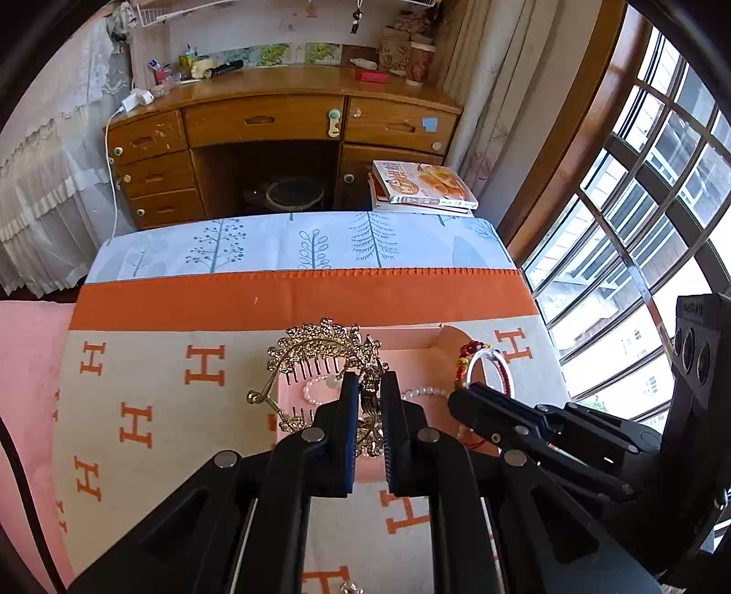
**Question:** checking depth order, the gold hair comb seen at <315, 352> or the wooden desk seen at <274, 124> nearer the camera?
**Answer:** the gold hair comb

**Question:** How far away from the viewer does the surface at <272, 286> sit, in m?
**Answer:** 0.304 m

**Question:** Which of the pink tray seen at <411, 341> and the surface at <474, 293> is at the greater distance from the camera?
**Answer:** the surface at <474, 293>

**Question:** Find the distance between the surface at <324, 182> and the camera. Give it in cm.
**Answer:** 110.6 cm

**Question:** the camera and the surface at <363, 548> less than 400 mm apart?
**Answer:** yep

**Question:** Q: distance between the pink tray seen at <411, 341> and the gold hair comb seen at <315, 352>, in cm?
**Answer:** 15.7 cm

